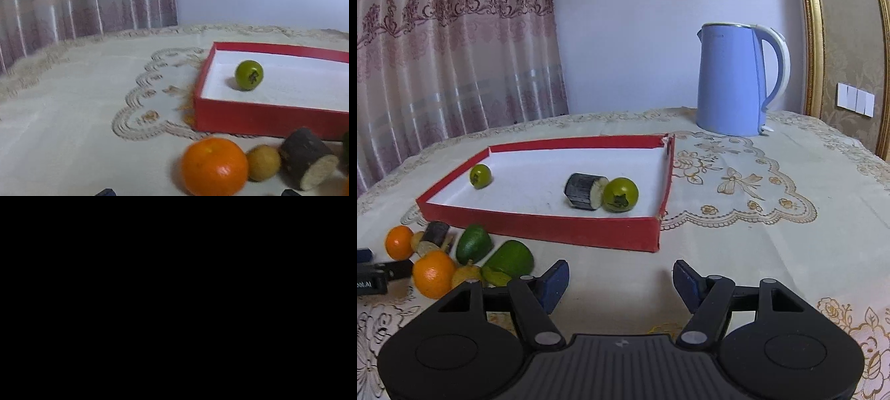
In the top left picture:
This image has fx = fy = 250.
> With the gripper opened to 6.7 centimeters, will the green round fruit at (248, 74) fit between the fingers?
yep
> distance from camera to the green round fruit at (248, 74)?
27.1 centimeters
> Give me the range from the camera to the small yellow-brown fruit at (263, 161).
16.5 centimeters
